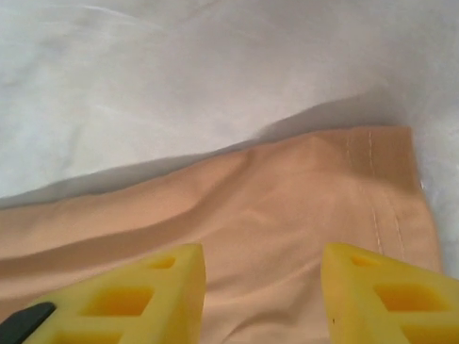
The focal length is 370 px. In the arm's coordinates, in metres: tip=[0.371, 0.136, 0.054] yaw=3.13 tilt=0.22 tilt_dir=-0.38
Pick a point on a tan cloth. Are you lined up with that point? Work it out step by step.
Tan cloth: pixel (265, 205)
Going straight down, the gripper lands at: (283, 186)
Gap right in the image ~ -0.006 m
Gap up in the image ~ -0.009 m
Image right, in the arm's axes = (cos(yaw), sin(yaw)) = (cos(3.13), sin(3.13)) = (-1.000, 0.012)
Image up, in the arm's axes = (-sin(yaw), cos(yaw)) = (-0.012, -1.000)
Move = gap right * image right + gap up * image up = -0.006 * (-1.000, 0.012) + (-0.009) * (-0.012, -1.000) = (0.006, 0.009) m
New position = tip + move = (0.371, 0.136) + (0.006, 0.009) = (0.377, 0.145) m
Length of the move = sqrt(0.006**2 + 0.009**2) = 0.011 m
Lined up (within 0.02 m)? 0.011 < 0.02, so yes
